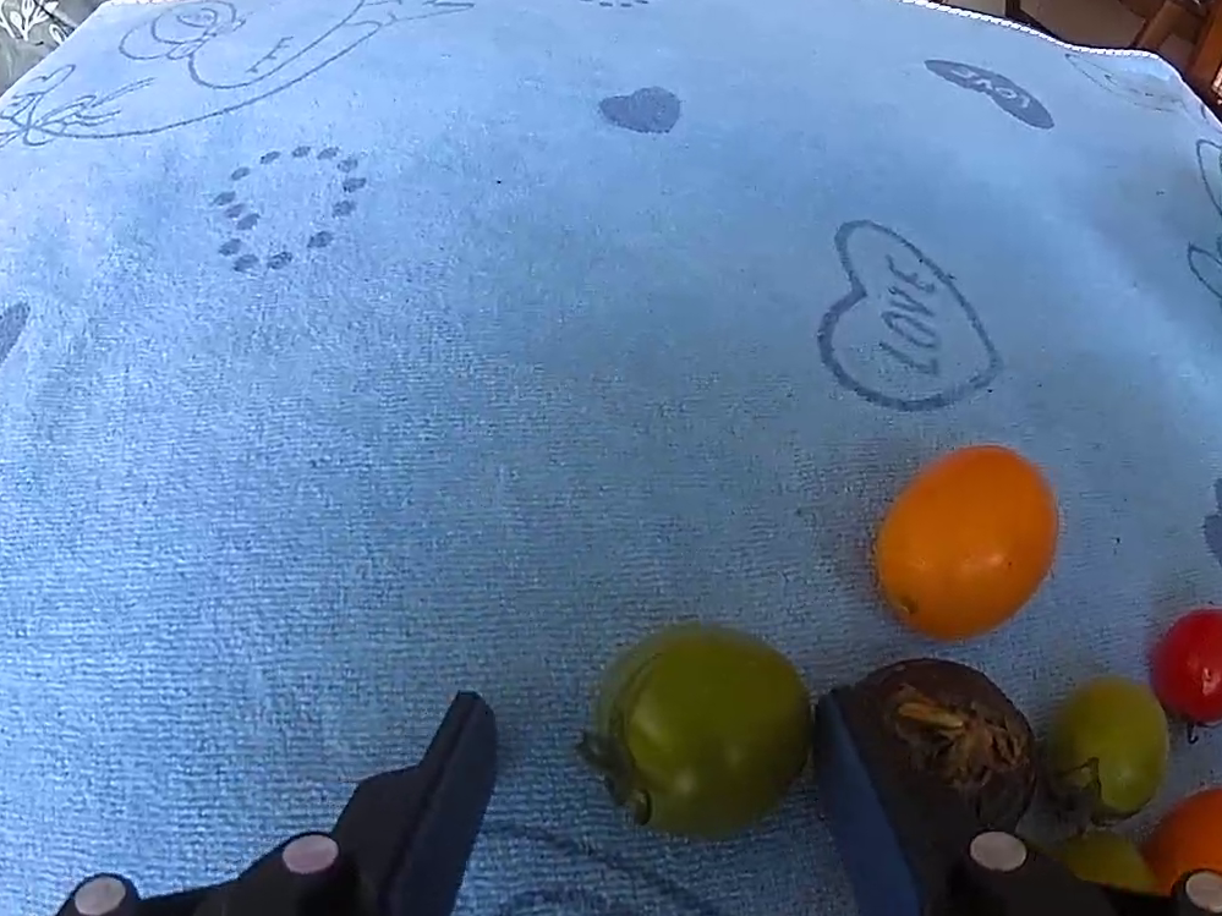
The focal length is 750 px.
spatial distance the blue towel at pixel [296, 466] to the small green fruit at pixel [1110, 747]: 0.175 m
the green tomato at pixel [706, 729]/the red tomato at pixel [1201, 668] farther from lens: the red tomato
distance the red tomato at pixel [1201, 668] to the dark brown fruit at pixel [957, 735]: 0.076 m
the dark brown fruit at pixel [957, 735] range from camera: 0.116 m
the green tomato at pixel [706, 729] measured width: 0.036 m
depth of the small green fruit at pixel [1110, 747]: 0.119 m
